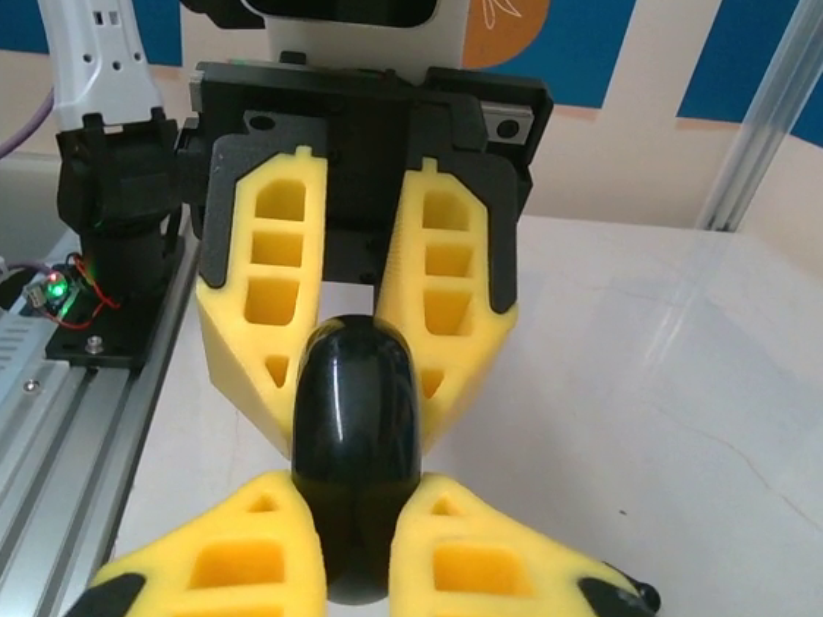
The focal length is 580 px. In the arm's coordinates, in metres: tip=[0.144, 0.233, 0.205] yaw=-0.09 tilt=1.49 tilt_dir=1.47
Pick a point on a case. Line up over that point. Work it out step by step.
Case: at (355, 409)
Where the gripper would land: (359, 510)
Offset right in the image ≈ -0.003 m
Offset up in the image ≈ 0.000 m
Image right, in the arm's axes = (cos(yaw), sin(yaw)) = (cos(-0.09), sin(-0.09)) = (0.996, -0.090)
Image up, in the arm's axes = (-sin(yaw), cos(yaw)) = (0.090, 0.996)
Move = offset right · image right + offset up · image up = -0.003 · (0.996, -0.090) + 0.000 · (0.090, 0.996) = (-0.003, 0.000) m
New position = tip + move = (0.144, 0.233) + (-0.003, 0.000) = (0.141, 0.233) m
Distance to move = √((-0.003)² + 0.000²) = 0.003 m
Lined up already (within 0.02 m)? 0.003 < 0.02, so yes
